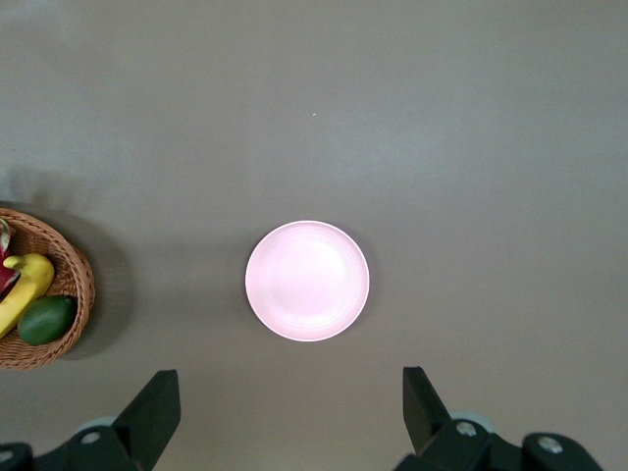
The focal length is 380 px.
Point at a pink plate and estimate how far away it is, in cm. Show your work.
Position in the image: (308, 269)
Edge pixels: (245, 281), (368, 281)
Apparent size = 368 - 245 = 123 px
True size ~ 19.6 cm
Depth = focal length * true size / apparent size = 380 * 19.6 / 123 = 60.6 cm
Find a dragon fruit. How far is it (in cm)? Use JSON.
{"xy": [7, 275], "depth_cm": 56.9}
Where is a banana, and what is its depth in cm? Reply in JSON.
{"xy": [35, 269], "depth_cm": 55.9}
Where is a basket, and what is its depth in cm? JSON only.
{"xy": [33, 237], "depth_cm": 59.2}
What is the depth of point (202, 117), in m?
0.597
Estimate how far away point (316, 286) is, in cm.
62.2
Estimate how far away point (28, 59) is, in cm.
58.6
